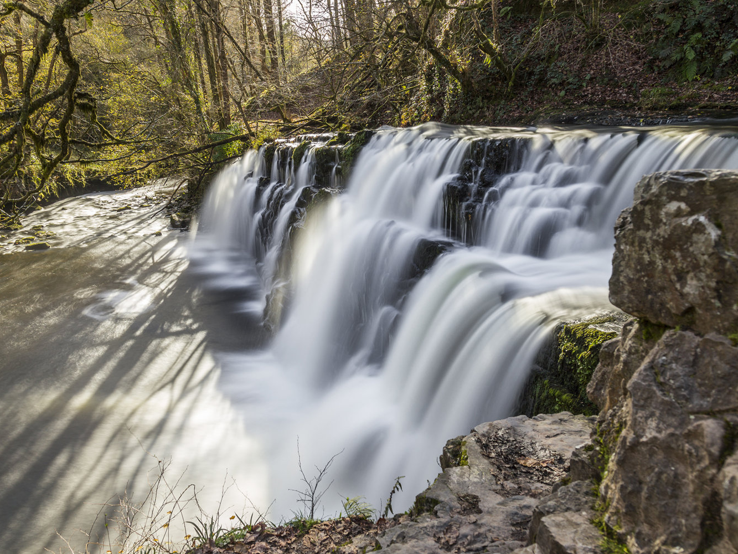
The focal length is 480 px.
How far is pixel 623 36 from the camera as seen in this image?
1166 centimetres

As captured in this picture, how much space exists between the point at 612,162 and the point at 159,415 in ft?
21.1

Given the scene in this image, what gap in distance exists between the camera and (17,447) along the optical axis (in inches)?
200

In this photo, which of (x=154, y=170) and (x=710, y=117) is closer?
(x=710, y=117)

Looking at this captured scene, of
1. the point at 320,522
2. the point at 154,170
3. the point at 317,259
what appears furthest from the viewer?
the point at 154,170

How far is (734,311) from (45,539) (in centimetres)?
507

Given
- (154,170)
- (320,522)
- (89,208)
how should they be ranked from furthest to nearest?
(89,208)
(154,170)
(320,522)

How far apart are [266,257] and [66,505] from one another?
6.48 m

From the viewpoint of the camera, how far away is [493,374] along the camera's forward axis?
12.7 ft

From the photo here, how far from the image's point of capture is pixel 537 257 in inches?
226

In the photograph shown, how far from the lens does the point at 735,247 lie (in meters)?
1.37

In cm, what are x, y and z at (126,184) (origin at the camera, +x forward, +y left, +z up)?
(1370, 703, 267)

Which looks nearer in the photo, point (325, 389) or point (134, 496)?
point (134, 496)

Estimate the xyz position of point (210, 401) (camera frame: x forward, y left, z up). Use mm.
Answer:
(6068, 2028, -1596)

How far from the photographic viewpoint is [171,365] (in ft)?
22.4

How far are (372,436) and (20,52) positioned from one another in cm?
636

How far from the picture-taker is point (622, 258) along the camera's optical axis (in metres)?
1.72

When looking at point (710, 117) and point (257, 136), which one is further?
point (257, 136)

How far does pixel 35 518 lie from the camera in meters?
4.21

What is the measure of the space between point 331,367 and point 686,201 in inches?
214

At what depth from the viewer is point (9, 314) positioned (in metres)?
8.22

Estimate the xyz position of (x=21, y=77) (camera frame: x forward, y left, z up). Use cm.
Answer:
(783, 578, 332)

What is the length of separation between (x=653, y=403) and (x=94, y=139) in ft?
33.8
